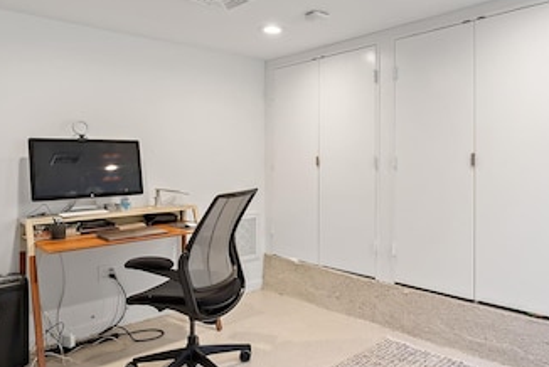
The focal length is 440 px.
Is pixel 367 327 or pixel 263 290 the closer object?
pixel 367 327

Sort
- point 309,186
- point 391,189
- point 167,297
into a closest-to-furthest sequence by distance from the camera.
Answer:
point 167,297
point 391,189
point 309,186

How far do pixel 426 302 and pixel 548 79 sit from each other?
167cm

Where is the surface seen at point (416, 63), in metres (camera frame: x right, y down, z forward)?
(1.05, -0.89, 3.02)

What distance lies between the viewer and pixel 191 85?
4.02 metres

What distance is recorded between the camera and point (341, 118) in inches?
144

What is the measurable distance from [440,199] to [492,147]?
21.0 inches

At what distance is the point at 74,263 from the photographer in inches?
139

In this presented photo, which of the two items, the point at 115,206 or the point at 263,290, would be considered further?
the point at 263,290

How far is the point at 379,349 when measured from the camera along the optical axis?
2882 mm

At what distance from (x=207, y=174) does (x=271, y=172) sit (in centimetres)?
65

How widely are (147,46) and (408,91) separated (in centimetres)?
216

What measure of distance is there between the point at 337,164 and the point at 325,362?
1611 mm

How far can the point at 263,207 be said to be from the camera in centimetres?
454

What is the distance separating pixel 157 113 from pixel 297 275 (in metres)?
1.84

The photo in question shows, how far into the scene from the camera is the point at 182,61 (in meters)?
3.97

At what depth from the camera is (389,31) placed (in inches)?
126

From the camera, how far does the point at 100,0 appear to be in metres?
2.96

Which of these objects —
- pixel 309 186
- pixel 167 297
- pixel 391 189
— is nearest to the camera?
pixel 167 297

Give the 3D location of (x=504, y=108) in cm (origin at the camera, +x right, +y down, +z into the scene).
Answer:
(145, -47, 250)

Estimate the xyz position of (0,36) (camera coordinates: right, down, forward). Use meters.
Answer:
(-1.74, -0.99, 3.24)

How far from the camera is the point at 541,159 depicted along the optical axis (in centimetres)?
234

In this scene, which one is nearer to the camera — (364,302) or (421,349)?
(421,349)
